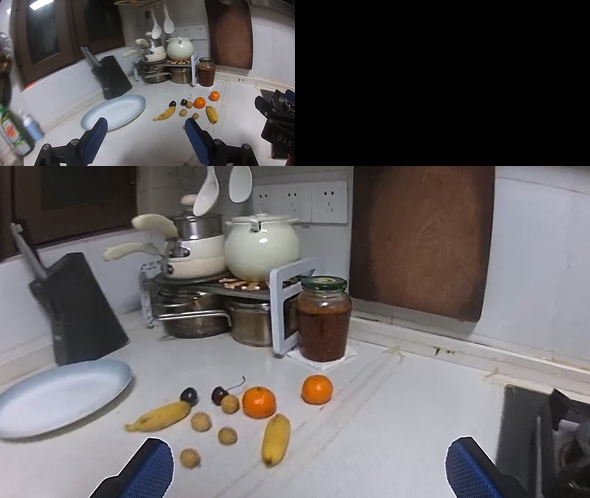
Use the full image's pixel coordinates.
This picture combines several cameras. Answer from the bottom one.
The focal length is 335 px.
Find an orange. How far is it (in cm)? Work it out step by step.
Pixel: (259, 401)
Edges: (241, 403), (276, 403)
Apparent size = 276 - 241 = 35 px
Real size ~ 5.0 cm
Distance from the camera = focal length * real size / apparent size = 335 * 5.0 / 35 = 47.9 cm
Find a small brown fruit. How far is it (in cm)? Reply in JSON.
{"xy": [230, 403], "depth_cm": 46.6}
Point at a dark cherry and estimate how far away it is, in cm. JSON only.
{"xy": [189, 395], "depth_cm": 47.9}
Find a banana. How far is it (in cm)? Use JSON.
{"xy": [157, 416], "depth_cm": 42.2}
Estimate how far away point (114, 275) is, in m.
0.725
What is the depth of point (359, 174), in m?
0.582
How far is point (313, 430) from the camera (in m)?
0.437
